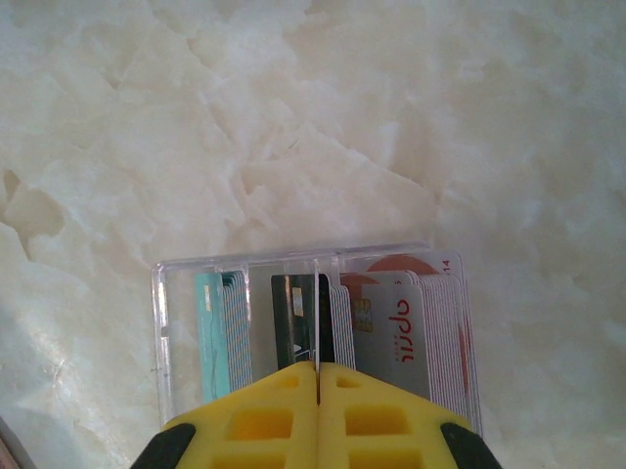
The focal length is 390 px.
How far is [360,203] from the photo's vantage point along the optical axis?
0.20 m

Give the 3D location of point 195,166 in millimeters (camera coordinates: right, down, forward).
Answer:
(-60, -37, 194)

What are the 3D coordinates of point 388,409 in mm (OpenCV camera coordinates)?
(14, 31, 70)

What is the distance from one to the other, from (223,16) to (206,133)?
2.52 inches

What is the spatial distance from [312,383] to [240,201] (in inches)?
5.16

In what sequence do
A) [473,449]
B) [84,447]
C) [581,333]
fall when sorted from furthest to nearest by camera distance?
[581,333]
[84,447]
[473,449]

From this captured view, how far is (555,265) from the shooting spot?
20.4cm

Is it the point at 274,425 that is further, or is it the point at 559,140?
the point at 559,140

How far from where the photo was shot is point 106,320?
0.611 ft

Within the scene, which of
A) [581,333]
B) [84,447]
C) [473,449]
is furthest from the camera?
[581,333]

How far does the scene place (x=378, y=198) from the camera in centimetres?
20.0

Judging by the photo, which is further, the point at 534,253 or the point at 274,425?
the point at 534,253

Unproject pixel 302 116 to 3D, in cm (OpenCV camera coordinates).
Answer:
(-0.5, -6.4, 20.0)

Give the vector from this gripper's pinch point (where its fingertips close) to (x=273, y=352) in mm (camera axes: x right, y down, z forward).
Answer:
(-15, 6, 48)

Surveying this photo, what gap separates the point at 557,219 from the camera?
206mm

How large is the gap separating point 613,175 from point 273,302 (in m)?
0.20

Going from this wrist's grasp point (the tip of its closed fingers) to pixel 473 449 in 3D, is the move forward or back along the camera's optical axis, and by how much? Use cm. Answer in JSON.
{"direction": "back", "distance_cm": 3.7}

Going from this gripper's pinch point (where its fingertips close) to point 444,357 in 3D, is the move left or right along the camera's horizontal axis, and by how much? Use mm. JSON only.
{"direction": "right", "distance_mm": 39}

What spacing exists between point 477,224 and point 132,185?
7.04 inches

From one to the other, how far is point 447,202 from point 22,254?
0.21 m

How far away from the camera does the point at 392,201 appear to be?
0.20 metres

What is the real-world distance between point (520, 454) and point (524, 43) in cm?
22.1

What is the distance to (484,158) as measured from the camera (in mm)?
206

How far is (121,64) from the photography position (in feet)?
0.64

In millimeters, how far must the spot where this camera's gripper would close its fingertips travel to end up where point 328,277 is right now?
44

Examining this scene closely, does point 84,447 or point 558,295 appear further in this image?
point 558,295

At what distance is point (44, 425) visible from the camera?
0.18 meters
